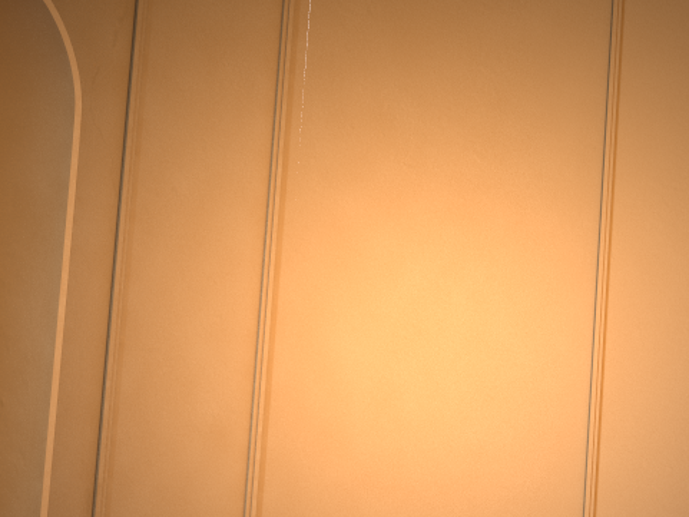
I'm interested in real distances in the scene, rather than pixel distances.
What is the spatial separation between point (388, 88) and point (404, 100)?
0.09m

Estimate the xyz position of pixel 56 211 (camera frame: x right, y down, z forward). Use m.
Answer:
(-1.08, -0.17, 4.86)

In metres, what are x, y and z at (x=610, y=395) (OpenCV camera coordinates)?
(1.21, 0.62, 5.69)

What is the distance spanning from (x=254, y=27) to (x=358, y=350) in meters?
1.42

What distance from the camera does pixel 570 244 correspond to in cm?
579

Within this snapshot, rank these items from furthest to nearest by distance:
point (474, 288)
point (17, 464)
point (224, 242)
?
point (474, 288)
point (224, 242)
point (17, 464)

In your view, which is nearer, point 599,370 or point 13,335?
point 13,335

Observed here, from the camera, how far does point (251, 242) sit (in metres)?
5.32

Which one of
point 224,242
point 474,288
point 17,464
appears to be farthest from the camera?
point 474,288

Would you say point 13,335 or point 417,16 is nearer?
point 13,335

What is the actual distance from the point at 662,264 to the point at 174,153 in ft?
7.44

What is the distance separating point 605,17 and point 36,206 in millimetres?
2756

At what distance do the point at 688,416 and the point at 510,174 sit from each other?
4.48 ft

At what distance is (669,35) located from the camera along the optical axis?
5.96 m

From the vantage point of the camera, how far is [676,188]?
5.84 m

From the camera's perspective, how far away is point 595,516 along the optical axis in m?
5.60

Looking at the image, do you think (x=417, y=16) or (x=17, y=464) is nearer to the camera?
(x=17, y=464)

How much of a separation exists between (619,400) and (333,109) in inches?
71.9

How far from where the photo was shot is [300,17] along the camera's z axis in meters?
5.55

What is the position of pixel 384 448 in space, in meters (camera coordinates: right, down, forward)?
(0.17, 0.83, 5.47)

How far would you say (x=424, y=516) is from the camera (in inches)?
216

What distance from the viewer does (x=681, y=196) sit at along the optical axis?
230 inches

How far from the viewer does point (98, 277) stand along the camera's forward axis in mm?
4899
